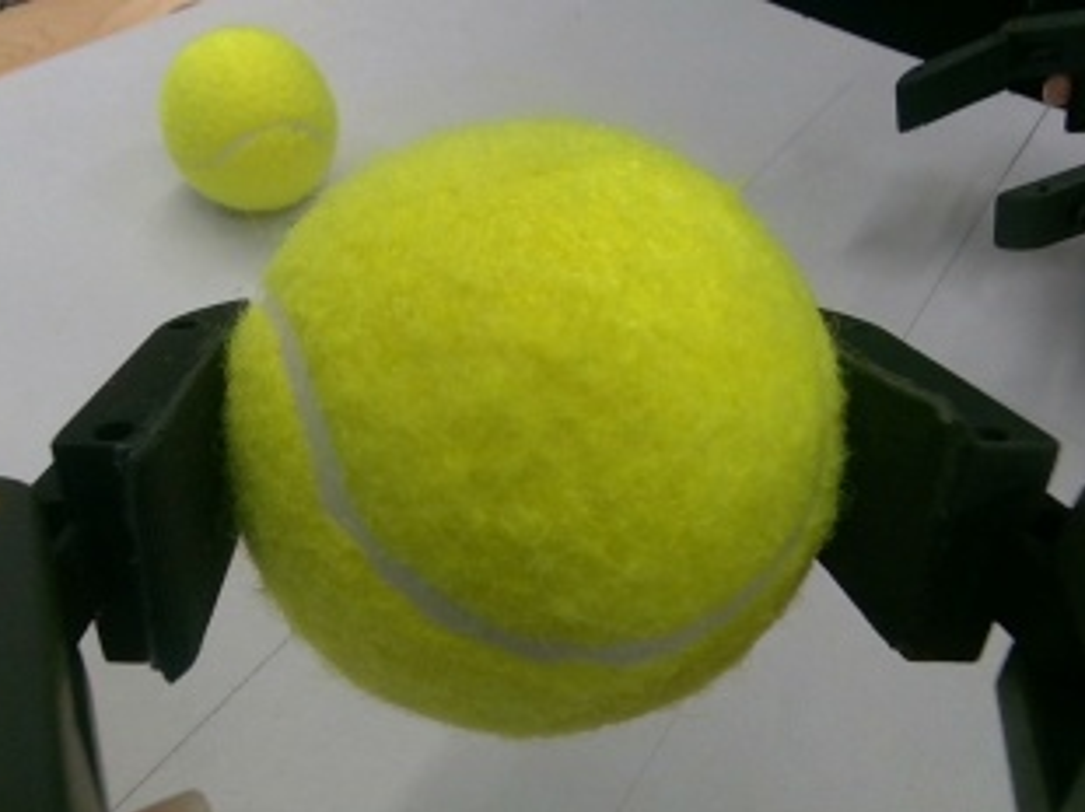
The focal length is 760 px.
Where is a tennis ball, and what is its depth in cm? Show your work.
Pixel: (246, 110)
Opposite edges: (162, 119), (334, 119)
Size in pixels = 334 - 162 = 172 px
True size ≈ 6.1 cm
Distance from the camera = focal length × true size / size in pixels = 760 × 6.1 / 172 = 27.0 cm
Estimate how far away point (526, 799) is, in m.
0.186
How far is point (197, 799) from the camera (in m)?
0.175
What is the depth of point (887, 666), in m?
0.217
